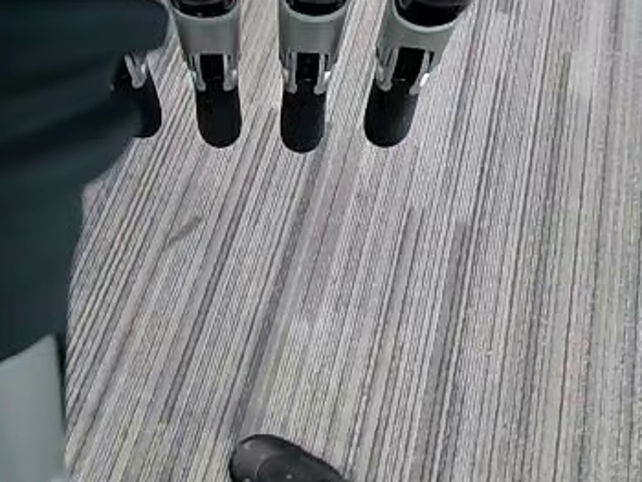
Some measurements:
range to pixel (263,268)	592 mm
further back: pixel (143,462) or pixel (382,246)	pixel (382,246)
farther one between pixel (2,466) and pixel (575,415)	pixel (575,415)
pixel (263,268)–pixel (2,466) distance	527 mm
